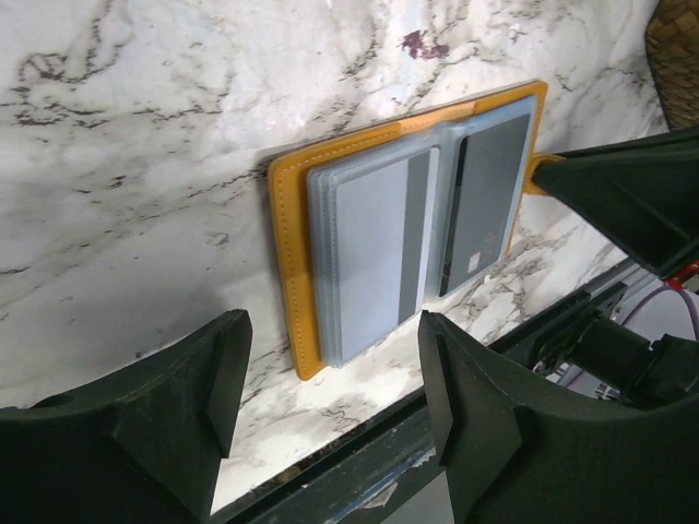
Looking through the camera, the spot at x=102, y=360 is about 13 cm away.
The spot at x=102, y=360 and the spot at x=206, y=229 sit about 5 cm from each other.
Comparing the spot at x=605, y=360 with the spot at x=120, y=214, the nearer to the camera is the spot at x=120, y=214.
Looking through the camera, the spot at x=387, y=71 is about 15 cm away.
